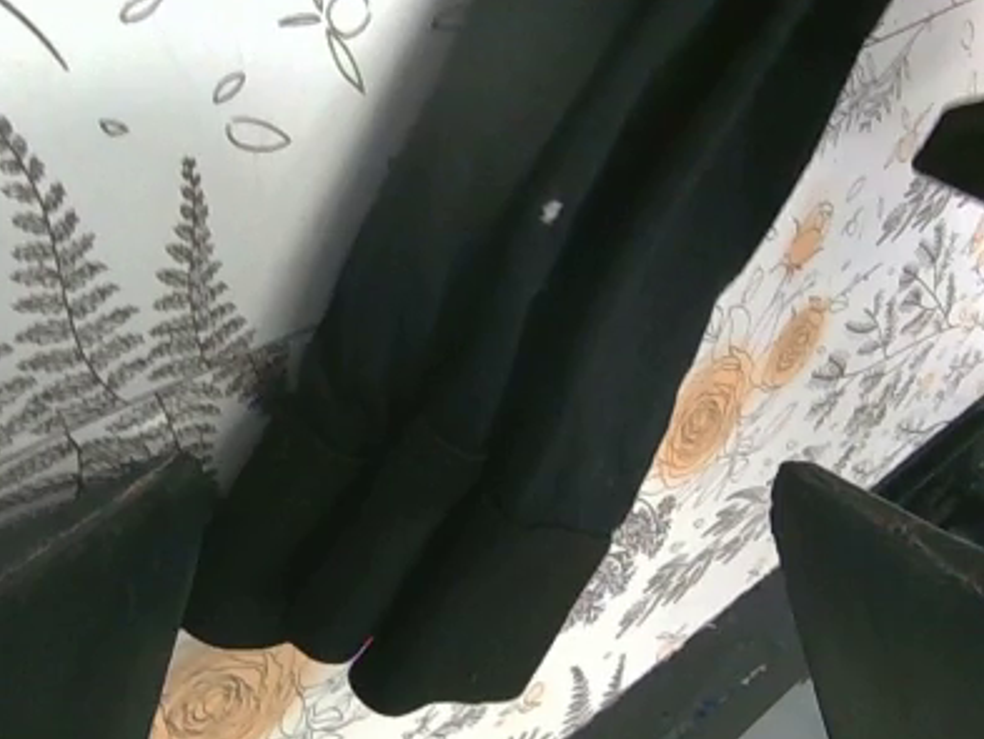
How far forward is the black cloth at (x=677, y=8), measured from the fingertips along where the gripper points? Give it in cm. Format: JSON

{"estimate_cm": 5.7}

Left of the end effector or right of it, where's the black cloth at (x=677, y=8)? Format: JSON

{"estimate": "right"}

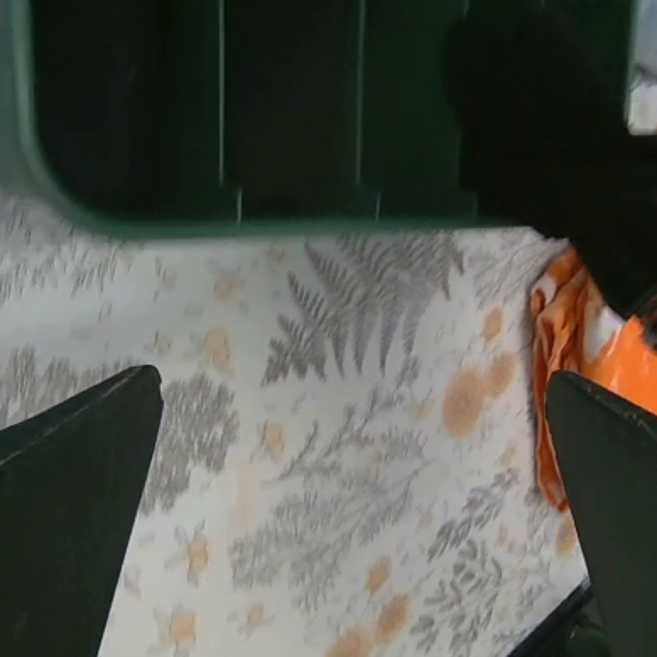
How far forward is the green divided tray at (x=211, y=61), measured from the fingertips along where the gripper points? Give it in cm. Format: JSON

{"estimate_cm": 10.3}

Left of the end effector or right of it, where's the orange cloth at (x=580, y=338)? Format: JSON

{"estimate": "right"}

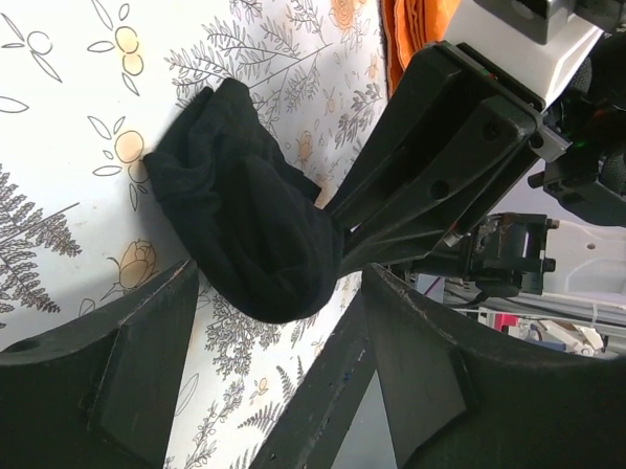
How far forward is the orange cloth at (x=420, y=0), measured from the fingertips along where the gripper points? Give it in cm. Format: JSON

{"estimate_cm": 29.0}

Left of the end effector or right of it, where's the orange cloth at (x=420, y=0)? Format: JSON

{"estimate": "right"}

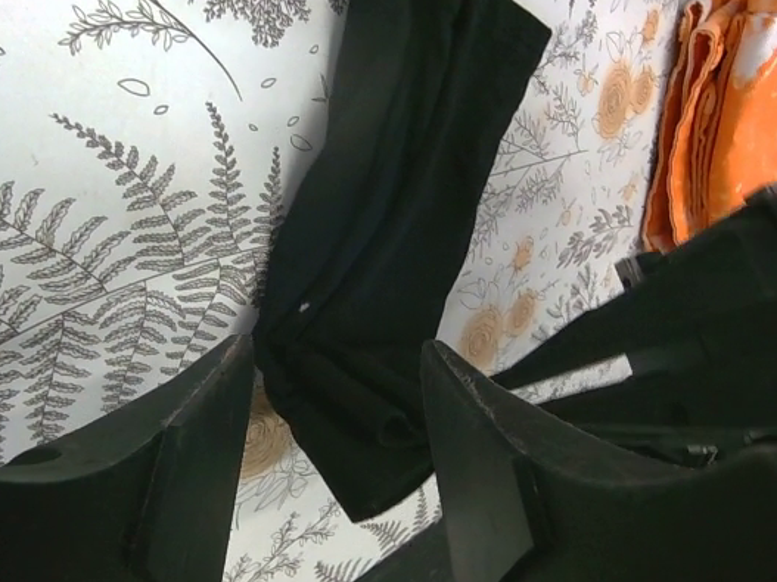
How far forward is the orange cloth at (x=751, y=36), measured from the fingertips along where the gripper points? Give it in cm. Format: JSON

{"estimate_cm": 27.0}

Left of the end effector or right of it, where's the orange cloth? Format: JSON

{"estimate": "right"}

